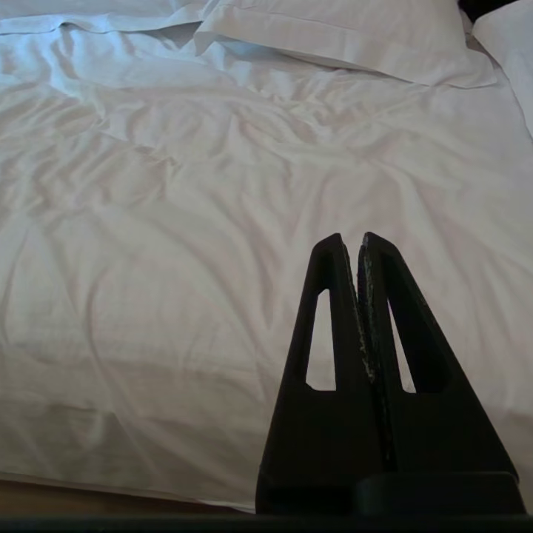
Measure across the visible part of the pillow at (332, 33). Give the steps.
Actual size ≈ 42.4 cm
Endpoints: (202, 23), (465, 44)
Apparent size = √((465 - 202)² + (44 - 23)²) = 264 px
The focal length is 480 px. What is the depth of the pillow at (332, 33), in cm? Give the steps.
Depth = focal length × actual size / apparent size = 480 × 42.4 / 264 = 77.1 cm
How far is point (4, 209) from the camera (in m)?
0.50
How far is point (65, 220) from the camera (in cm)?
48.7
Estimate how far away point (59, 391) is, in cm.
42.7
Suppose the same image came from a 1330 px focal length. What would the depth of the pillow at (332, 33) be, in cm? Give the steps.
Depth = focal length × actual size / apparent size = 1330 × 42.4 / 264 = 213.6 cm
